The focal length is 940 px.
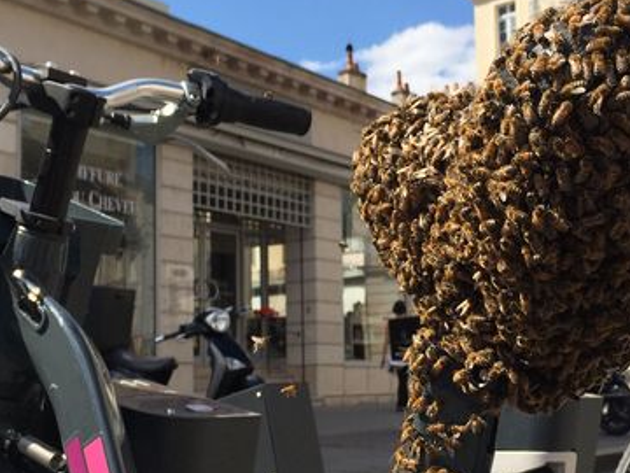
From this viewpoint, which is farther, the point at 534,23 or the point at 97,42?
the point at 97,42

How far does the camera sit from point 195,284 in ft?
42.1

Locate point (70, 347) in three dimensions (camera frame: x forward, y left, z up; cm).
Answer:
(144, 37, -17)

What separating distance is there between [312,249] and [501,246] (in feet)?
45.3

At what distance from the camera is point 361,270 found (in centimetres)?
1613

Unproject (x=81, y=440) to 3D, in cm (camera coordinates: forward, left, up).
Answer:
(138, 34, -30)

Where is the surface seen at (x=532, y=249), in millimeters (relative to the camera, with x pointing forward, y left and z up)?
(1127, -263, -16)

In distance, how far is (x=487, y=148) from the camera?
1.14 meters

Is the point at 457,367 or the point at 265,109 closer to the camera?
the point at 457,367

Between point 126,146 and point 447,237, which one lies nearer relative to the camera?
point 447,237

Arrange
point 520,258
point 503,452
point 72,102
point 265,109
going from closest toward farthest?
point 520,258 → point 72,102 → point 265,109 → point 503,452

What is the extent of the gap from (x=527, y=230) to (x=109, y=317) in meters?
1.72

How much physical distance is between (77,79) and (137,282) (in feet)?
33.8

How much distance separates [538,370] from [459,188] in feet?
0.91

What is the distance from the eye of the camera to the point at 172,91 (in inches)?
71.2

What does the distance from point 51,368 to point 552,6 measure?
911 millimetres

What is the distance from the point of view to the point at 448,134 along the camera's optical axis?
1290 mm

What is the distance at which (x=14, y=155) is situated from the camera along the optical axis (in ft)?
30.2

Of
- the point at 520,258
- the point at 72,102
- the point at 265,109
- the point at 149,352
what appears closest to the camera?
the point at 520,258

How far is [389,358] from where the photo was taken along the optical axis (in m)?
14.8

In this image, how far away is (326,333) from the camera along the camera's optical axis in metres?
15.0

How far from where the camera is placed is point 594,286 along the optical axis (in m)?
1.16

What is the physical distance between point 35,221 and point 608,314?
3.13 ft
